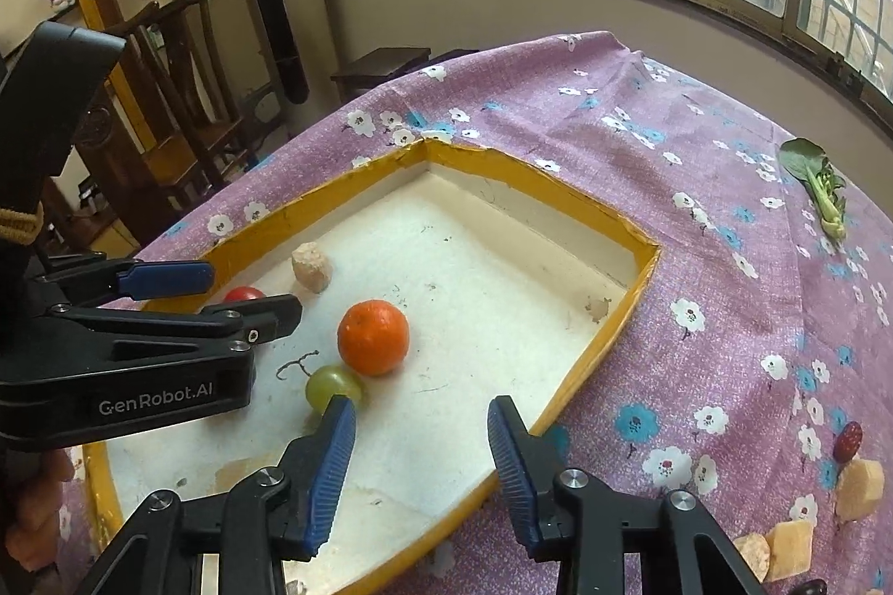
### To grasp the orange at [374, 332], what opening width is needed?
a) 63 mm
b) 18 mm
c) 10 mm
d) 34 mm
d)

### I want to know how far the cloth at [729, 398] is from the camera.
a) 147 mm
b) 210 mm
a)

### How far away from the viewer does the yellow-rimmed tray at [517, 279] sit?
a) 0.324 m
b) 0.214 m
b)

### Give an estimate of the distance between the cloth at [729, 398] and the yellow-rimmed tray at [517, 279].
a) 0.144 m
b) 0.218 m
a)

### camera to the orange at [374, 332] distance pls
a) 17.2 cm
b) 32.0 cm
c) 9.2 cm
a)

